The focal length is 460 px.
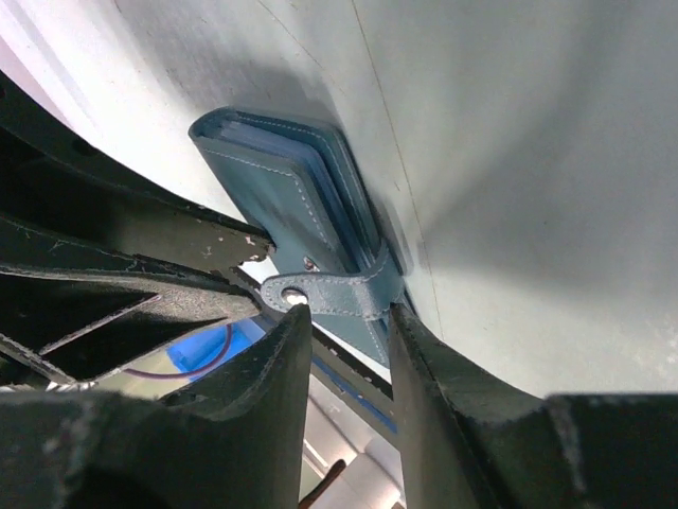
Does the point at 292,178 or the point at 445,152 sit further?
the point at 292,178

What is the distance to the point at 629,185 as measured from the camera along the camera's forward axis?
7.2 cm

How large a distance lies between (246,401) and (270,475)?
0.45 inches

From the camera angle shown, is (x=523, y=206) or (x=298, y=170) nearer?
(x=523, y=206)

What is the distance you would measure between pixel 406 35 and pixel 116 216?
142 mm

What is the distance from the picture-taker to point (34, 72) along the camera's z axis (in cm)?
55.7

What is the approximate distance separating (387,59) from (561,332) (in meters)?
0.078

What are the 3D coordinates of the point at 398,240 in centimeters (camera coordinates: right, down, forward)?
(1.9, -0.5, 14.5)

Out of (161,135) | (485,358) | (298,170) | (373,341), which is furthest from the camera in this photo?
(161,135)

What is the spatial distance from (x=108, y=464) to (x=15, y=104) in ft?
0.590

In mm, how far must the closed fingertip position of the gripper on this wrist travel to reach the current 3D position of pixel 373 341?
36

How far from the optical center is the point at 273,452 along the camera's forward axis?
0.070 metres

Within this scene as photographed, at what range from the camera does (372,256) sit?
15.0 cm

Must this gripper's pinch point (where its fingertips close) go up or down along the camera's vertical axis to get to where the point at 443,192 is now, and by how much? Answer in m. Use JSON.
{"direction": "up", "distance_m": 0.033}

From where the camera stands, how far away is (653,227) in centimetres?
7.4

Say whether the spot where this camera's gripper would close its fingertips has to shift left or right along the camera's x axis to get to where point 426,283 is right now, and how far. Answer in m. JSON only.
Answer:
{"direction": "right", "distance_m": 0.025}

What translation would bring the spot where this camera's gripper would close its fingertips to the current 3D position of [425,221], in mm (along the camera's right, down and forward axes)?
(20, -27, -23)

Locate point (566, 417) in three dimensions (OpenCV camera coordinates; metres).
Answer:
(0.017, 0.012, 0.033)

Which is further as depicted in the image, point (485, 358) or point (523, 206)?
point (485, 358)

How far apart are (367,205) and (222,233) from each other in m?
0.072

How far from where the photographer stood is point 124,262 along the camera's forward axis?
155 mm

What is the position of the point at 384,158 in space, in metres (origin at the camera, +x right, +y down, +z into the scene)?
(0.012, -0.025, 0.121)

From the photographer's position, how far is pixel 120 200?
0.579 ft

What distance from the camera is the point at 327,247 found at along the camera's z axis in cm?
15.1

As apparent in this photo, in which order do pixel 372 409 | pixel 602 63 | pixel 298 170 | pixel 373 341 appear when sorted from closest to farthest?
pixel 602 63, pixel 298 170, pixel 373 341, pixel 372 409

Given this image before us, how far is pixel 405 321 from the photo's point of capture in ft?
0.392

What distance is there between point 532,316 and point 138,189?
0.146 meters
